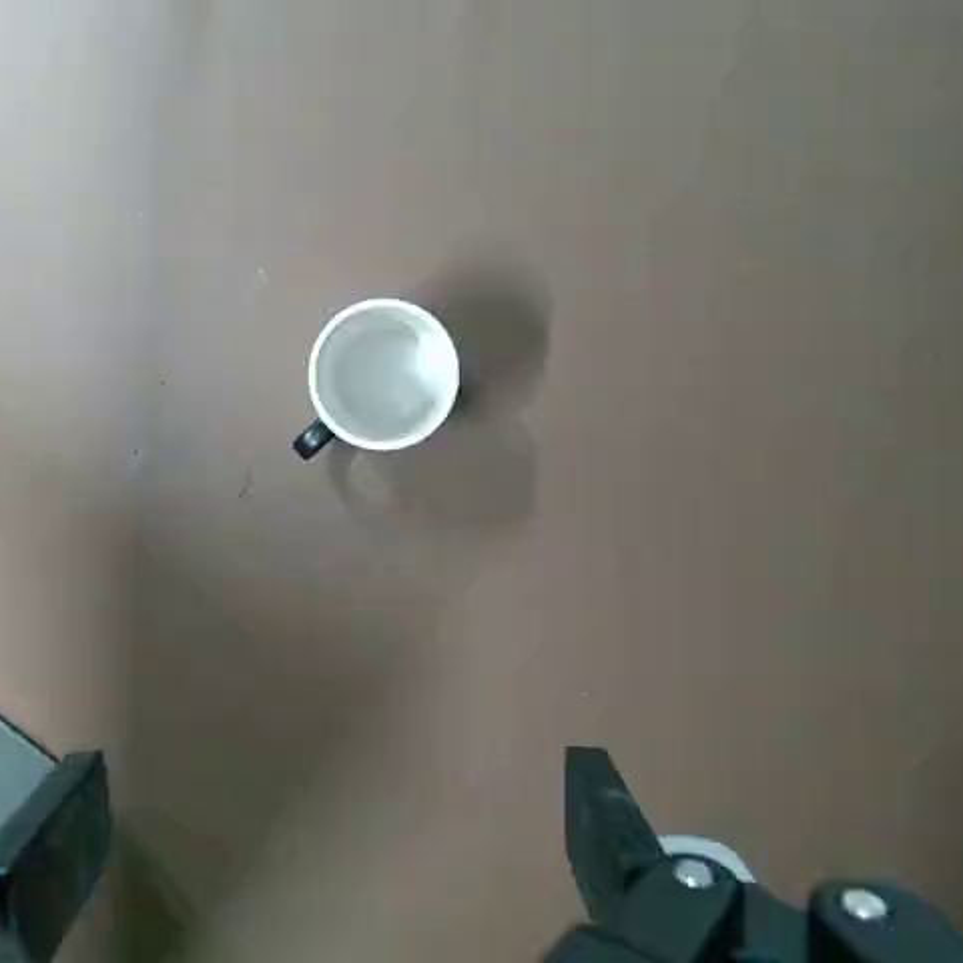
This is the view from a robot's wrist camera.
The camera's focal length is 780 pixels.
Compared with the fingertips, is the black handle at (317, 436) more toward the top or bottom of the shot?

Top.

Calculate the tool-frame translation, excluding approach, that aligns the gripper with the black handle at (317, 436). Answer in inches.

Left by 1.5 inches, up by 1.8 inches.

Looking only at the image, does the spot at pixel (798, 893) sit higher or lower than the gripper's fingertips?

Lower.

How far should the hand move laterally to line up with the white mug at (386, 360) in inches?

Right by 0.3 inches.

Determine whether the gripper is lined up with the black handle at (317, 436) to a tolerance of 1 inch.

No.

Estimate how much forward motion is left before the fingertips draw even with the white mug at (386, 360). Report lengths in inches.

16.9 inches.

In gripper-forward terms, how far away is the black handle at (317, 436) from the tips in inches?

14.4 inches.

